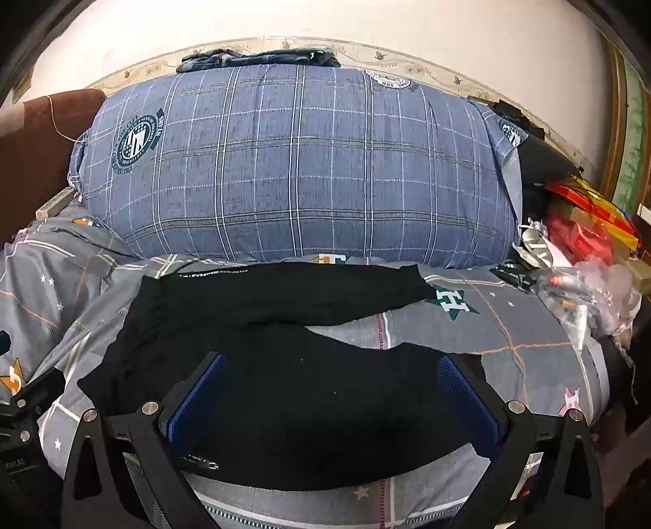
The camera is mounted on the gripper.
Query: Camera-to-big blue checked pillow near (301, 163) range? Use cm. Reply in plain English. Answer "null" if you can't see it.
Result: From where the picture was taken, the big blue checked pillow near (301, 163) is about 49.3 cm away.
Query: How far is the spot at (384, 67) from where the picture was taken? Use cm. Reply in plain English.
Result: From the viewpoint of this photo, the spot at (384, 67) is 63.0 cm away.
